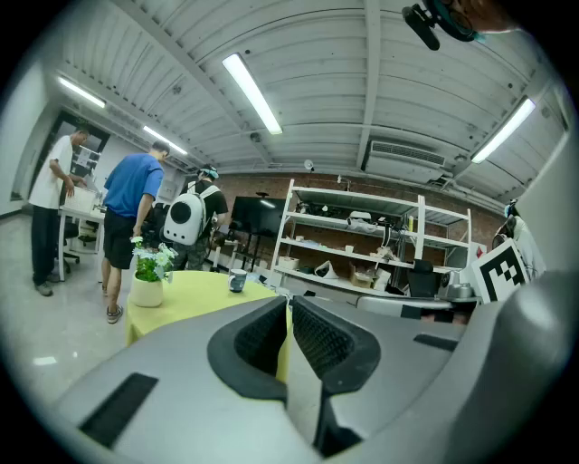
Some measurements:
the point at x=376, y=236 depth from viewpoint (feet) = 8
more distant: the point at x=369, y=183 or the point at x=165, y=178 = point at x=165, y=178
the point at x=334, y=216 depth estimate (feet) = 7
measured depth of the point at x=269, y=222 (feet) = 9
